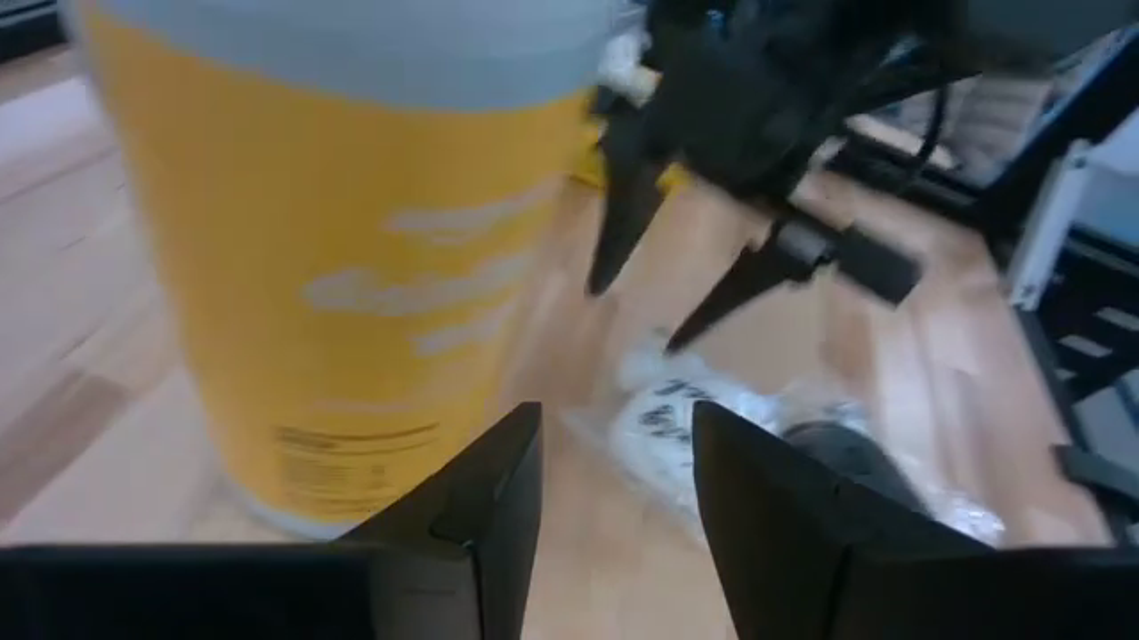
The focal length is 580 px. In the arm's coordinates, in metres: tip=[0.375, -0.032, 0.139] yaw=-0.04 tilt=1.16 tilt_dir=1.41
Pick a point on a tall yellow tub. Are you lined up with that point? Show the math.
Tall yellow tub: pixel (349, 132)
Spot straight below the gripper: below the image
Offset right in the image: about -0.058 m
Offset up in the image: about 0.026 m
Image right, in the arm's axes = (cos(yaw), sin(yaw)) = (cos(-0.04), sin(-0.04)) = (0.999, -0.040)
Image up, in the arm's axes = (-sin(yaw), cos(yaw)) = (0.040, 0.999)
Move = offset right * image right + offset up * image up = -0.058 * (0.999, -0.040) + 0.026 * (0.040, 0.999) = (-0.057, 0.028) m
New position = tip + move = (0.375, -0.032) + (-0.057, 0.028) = (0.318, -0.004) m
Distance to move = sqrt((-0.057)^2 + 0.028^2) = 0.064 m
Lined up (within 0.02 m)? 0.064 >= 0.02, so no
